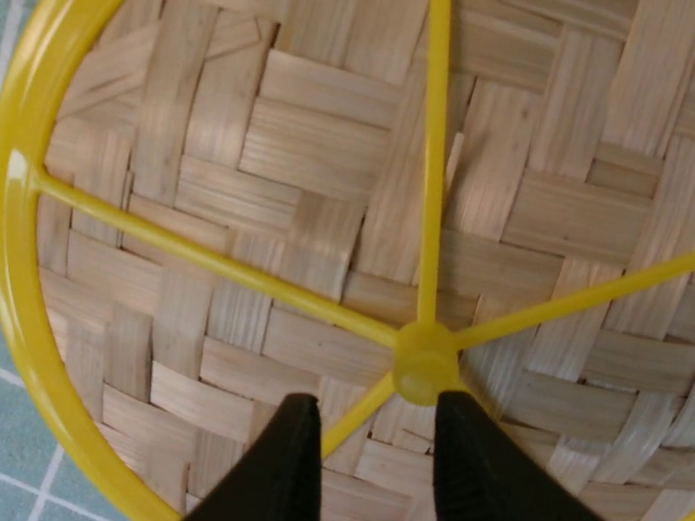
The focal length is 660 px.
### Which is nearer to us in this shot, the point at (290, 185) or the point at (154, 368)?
The point at (290, 185)

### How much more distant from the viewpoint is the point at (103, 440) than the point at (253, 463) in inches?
4.6 inches

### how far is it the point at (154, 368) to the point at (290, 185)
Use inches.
2.7 inches

